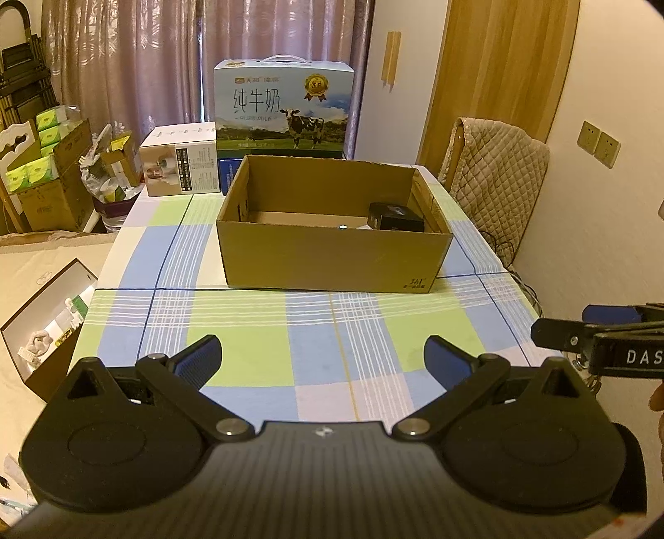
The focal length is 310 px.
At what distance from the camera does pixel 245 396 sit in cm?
35.1

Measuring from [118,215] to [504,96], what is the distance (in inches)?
57.55

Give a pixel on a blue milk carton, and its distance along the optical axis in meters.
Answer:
(284, 108), 0.556 meters

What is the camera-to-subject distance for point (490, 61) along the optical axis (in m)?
0.663

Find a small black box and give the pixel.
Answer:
[394,218]

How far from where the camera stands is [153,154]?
57.4 centimetres

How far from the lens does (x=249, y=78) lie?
0.502 m

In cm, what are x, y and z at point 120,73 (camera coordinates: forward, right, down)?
(116.3, -109.5, -102.6)

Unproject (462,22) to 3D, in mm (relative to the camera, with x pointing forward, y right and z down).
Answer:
(585, 376, -654)

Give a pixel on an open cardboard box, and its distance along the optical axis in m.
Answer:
(332,261), 0.447 m

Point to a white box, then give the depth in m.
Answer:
(181, 164), 0.607 m

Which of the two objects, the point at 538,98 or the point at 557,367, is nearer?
the point at 557,367

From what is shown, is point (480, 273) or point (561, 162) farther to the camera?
point (561, 162)

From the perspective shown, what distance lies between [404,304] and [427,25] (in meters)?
0.831

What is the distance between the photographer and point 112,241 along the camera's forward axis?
920 mm

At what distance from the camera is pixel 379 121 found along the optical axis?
120.6cm

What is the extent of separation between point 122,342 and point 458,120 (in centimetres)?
95.8

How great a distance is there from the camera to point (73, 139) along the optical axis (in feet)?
2.906

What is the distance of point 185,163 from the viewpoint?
1.998 feet

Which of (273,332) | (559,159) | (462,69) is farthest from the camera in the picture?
(559,159)

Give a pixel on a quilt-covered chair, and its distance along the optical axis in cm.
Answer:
(494, 183), 87.6 cm

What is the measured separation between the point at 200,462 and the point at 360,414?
341 millimetres
